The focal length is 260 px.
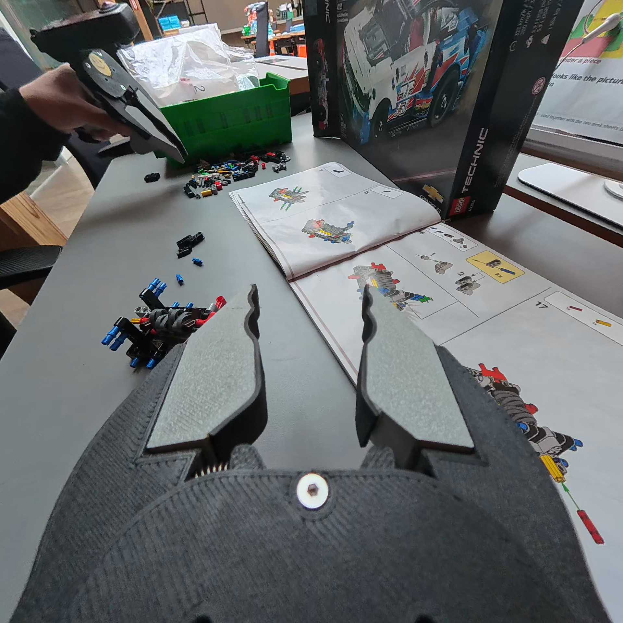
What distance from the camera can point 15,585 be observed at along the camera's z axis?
5.32 inches

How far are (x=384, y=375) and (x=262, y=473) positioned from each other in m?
0.044

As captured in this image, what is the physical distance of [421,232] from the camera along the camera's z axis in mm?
291

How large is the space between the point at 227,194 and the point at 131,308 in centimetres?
25.5

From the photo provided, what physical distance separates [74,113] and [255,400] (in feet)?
1.745

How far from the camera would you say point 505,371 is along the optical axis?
0.573ft

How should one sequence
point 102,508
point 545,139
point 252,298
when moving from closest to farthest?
point 102,508 → point 252,298 → point 545,139

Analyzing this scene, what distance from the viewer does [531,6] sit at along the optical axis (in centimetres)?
18.5

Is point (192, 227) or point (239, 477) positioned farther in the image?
point (192, 227)

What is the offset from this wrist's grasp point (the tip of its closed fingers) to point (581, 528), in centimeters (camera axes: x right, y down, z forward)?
(12.6, 11.5, -3.1)

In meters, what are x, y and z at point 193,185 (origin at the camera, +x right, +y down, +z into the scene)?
(-0.210, -0.225, 0.467)

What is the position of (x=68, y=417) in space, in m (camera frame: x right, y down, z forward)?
(-0.182, 0.079, 0.196)

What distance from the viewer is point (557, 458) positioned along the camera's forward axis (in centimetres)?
14.0

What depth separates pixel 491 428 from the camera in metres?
0.066

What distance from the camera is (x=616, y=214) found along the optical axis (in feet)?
0.891

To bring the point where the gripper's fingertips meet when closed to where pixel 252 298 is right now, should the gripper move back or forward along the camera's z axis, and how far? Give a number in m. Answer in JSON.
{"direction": "back", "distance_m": 0.032}

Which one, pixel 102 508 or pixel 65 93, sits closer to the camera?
pixel 102 508

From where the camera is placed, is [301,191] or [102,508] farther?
[301,191]

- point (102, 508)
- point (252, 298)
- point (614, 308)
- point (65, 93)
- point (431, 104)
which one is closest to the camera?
point (102, 508)

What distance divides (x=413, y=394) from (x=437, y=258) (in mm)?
221

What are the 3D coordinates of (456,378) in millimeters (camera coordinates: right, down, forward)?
(44, 20, 79)

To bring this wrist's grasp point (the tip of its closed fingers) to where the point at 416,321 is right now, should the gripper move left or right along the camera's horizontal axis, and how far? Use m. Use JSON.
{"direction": "right", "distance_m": 0.085}

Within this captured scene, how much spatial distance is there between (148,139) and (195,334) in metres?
0.466

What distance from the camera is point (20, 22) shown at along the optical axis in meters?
3.707

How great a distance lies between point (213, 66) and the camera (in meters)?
0.558

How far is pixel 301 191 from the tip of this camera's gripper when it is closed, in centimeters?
30.3

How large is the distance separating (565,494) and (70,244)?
57.2 centimetres
